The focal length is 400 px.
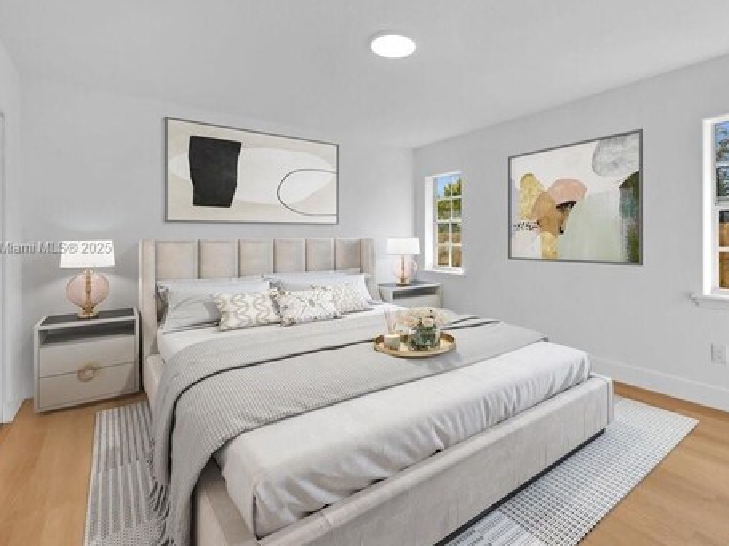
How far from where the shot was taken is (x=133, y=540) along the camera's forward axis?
6.27ft

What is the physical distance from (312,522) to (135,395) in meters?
2.69

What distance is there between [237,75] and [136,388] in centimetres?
253

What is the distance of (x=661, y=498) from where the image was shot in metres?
1.84

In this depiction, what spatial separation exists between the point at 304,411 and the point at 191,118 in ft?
10.3

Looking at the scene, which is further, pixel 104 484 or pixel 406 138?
pixel 406 138

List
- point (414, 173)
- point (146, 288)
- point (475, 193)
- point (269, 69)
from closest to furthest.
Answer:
point (269, 69) < point (146, 288) < point (475, 193) < point (414, 173)

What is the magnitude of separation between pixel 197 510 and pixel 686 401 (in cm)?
321

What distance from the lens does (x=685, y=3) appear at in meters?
1.84

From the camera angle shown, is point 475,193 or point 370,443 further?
point 475,193

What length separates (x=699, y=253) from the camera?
260cm

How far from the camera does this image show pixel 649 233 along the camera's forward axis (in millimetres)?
2877

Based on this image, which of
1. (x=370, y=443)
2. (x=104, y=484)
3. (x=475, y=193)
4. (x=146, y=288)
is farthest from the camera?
(x=475, y=193)

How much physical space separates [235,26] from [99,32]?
83 cm

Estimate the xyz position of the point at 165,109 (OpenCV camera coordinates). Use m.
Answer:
(-1.69, -1.45, 3.70)

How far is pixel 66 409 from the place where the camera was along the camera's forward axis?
327cm

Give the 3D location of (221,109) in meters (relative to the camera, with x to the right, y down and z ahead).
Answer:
(-1.27, -1.52, 3.80)

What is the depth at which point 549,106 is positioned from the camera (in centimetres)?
345

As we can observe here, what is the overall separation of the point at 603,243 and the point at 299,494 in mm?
3067

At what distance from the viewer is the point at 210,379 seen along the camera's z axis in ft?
6.45

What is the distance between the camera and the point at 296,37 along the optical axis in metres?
2.43

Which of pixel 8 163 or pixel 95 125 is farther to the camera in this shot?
pixel 95 125

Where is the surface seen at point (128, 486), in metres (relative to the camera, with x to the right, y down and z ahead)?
(-1.15, 1.06, 2.29)
